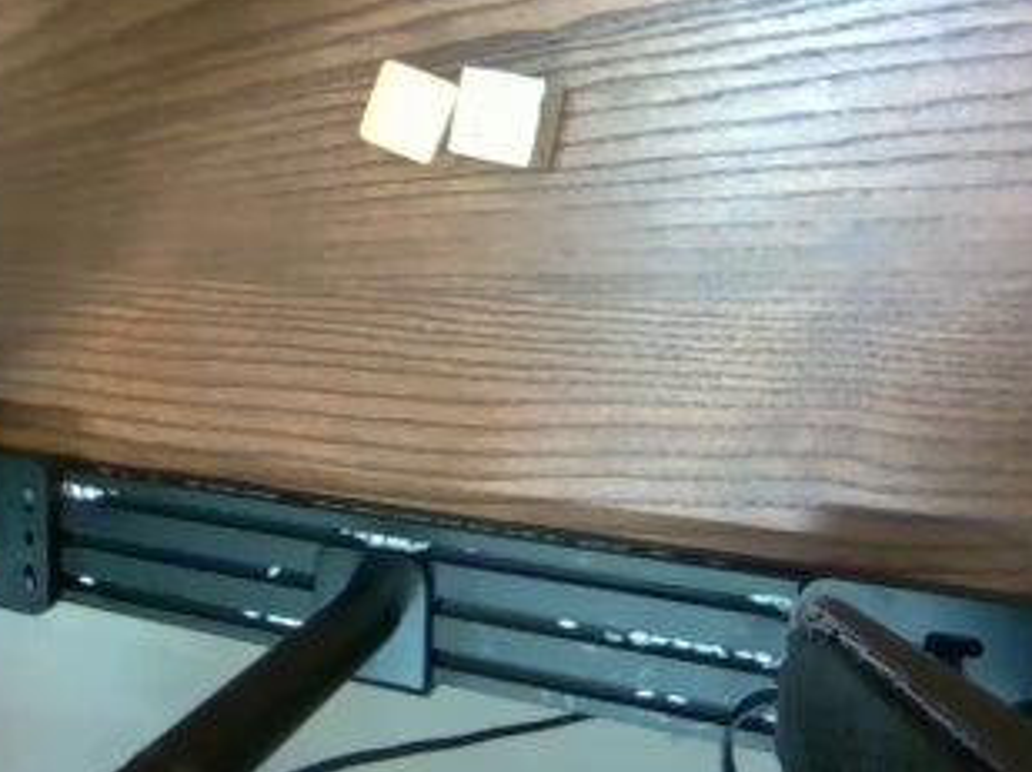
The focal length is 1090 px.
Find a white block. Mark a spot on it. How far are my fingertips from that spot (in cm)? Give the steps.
Where the fingertips would meet: pixel (365, 654), depth ≈ 9.5 cm
White block: pixel (412, 95), depth ≈ 38.7 cm
Forward = object depth - fingertip depth = 38.7 - 9.5 = 29.2 cm
Right of the fingertips ≈ 1.6 cm
Down from the fingertips ≈ -9.2 cm
Distance = √(forward² + right² + down²) = √(29.2² + 1.6² + (-9.2)²) = 30.7 cm
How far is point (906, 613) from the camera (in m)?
0.33
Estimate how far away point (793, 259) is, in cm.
36.6
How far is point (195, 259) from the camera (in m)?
0.46
